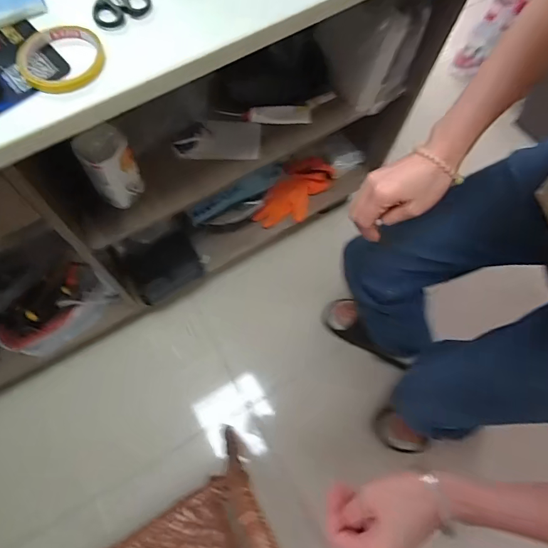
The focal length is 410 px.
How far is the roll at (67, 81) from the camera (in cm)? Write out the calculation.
Edges: (16, 60), (106, 60)
True size ≈ 9.6 cm
Apparent size = 106 - 16 = 90 px
Distance = focal length × true size / apparent size = 410 × 9.6 / 90 = 43.7 cm
